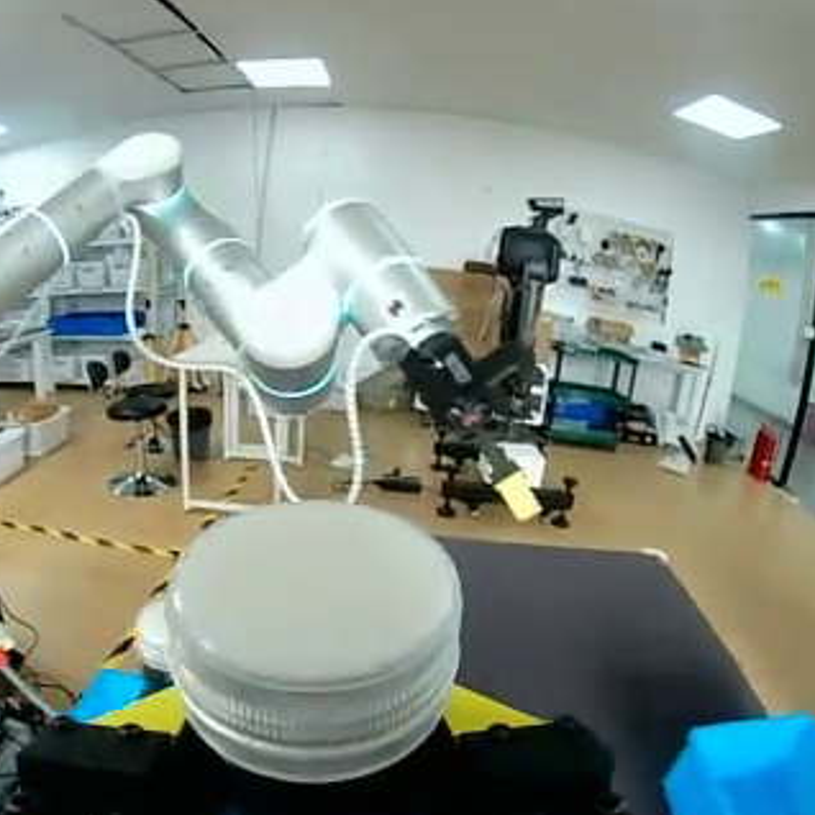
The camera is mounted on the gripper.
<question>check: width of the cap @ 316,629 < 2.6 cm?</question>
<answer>no</answer>
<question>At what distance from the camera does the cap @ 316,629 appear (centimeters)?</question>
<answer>roughly 7.3 cm</answer>
